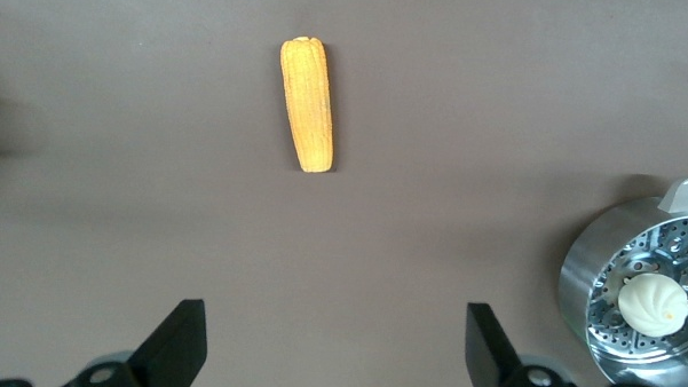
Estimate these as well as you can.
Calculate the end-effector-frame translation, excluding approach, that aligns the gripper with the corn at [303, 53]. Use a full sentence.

For the TCP to aim directly at the corn at [303, 53], the required in-plane correction is 57 millimeters left and 129 millimeters up.

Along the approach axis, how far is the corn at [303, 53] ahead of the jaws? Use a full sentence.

Along the gripper's pointing direction, the corn at [303, 53] lies ahead of the fingertips by 338 millimeters.

